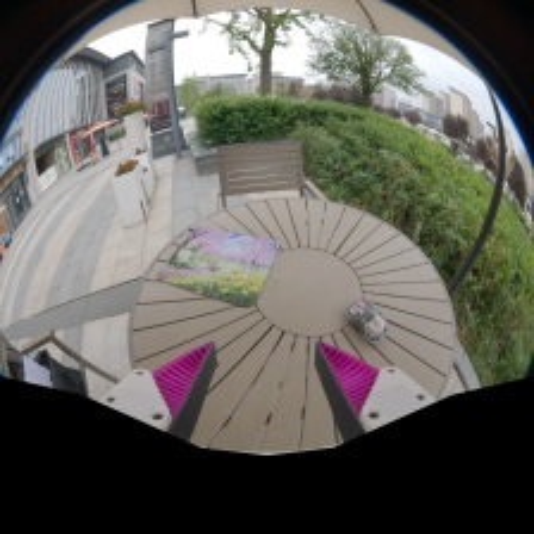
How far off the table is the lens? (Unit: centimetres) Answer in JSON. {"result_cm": 36}
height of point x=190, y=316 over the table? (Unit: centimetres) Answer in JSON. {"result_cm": 0}
